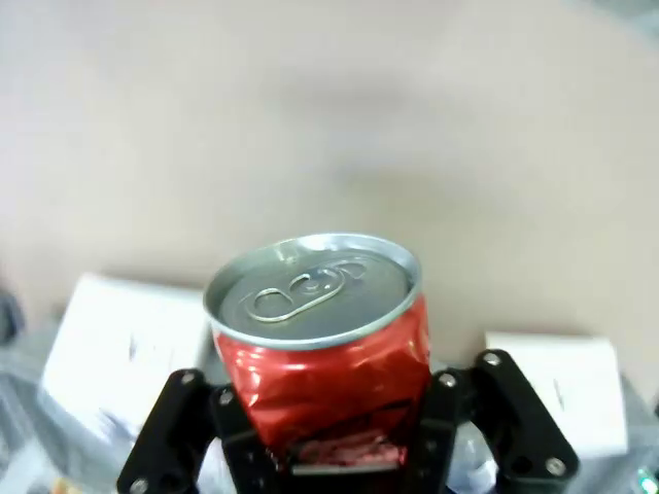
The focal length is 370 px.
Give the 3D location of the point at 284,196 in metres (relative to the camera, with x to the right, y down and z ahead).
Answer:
(-0.033, -0.042, 0.276)

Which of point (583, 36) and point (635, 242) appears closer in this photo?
point (583, 36)

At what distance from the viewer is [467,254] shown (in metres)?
0.278

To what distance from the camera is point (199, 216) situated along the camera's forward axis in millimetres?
287

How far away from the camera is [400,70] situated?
9.45 inches

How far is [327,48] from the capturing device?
0.239 metres

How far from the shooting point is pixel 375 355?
0.308 feet

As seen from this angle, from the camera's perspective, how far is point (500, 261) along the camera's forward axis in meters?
0.277

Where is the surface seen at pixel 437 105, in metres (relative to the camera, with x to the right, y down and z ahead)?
(0.077, -0.104, 0.246)

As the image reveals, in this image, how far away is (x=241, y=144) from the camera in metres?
0.266

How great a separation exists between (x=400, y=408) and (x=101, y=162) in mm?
307

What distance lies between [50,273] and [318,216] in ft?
0.959

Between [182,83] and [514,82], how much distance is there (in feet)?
0.815

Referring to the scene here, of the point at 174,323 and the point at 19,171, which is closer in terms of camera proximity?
the point at 174,323

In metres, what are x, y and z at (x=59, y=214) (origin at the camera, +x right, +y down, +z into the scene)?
(-0.261, -0.037, 0.299)

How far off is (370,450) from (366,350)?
0.027m

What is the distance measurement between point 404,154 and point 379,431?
0.681 feet

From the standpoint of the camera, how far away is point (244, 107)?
10.13 inches

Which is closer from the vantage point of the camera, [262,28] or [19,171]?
[262,28]

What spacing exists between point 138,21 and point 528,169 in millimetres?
331

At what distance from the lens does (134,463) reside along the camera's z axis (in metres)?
0.078
